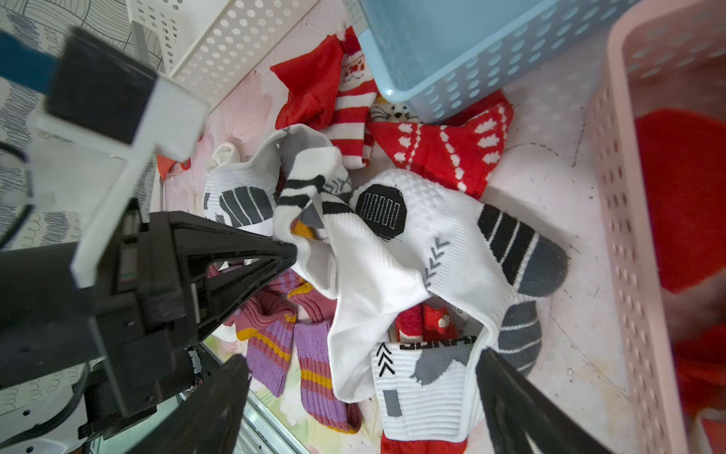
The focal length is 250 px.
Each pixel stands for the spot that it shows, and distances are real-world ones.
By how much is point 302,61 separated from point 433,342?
308 millimetres

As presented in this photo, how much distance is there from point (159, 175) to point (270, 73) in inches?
13.02

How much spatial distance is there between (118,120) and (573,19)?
9.79 inches

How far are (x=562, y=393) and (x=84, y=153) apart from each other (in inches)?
12.97

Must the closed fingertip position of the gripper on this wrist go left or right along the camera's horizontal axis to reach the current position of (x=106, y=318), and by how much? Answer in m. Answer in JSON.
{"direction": "left", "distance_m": 0.097}

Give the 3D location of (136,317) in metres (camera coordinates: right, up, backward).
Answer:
(-0.090, -0.036, -0.103)

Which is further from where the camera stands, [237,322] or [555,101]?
[237,322]

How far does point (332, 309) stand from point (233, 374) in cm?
22.0

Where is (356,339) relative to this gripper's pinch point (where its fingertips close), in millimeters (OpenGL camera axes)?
(-3, -42, -121)

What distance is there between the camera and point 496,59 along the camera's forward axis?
0.169 meters

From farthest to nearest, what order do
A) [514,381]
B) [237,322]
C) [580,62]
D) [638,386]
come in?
1. [237,322]
2. [580,62]
3. [638,386]
4. [514,381]

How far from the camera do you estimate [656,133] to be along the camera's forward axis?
0.417 feet

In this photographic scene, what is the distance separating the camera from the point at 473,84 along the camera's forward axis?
0.193 metres

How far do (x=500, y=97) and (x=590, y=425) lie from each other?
25.3cm

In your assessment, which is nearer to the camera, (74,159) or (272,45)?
(74,159)

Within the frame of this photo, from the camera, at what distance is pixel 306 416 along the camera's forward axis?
32.9cm

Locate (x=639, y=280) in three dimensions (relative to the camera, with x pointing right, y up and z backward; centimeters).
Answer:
(14.5, -2.8, -13.1)

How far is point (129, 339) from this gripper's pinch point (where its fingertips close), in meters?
0.096

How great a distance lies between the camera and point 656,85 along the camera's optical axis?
0.174 meters

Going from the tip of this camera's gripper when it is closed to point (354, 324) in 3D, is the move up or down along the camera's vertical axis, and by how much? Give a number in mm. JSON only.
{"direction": "down", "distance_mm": 29}

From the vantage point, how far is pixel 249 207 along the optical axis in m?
0.263

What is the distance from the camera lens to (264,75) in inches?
14.52

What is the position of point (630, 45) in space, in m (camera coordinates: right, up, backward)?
(0.145, 0.088, -0.136)

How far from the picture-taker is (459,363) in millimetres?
216

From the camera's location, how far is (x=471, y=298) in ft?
0.598

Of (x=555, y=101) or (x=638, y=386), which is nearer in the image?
(x=638, y=386)

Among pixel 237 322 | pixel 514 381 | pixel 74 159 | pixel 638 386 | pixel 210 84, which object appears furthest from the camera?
pixel 210 84
